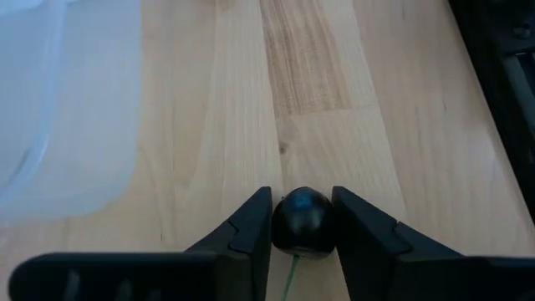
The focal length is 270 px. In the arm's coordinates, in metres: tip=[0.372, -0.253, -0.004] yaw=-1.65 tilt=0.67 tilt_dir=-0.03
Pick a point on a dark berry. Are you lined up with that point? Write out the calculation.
Dark berry: pixel (303, 221)
Where the gripper would land if lowered straight down: (294, 200)
Gap right in the image ≈ 0.002 m
Gap up in the image ≈ -0.010 m
Image right, in the arm's axes = (cos(yaw), sin(yaw)) = (cos(-1.65), sin(-1.65)) = (-0.079, -0.997)
Image up, in the arm's axes = (-sin(yaw), cos(yaw)) = (0.997, -0.079)
Move = gap right × image right + gap up × image up = 0.002 × (-0.079, -0.997) + (-0.010) × (0.997, -0.079) = (-0.010, -0.001) m
New position = tip + move = (0.372, -0.253) + (-0.010, -0.001) = (0.362, -0.254) m
Length of the move = √((-0.010)² + (-0.001)²) = 0.010 m
Lined up (within 0.02 m)? 0.010 < 0.02, so yes
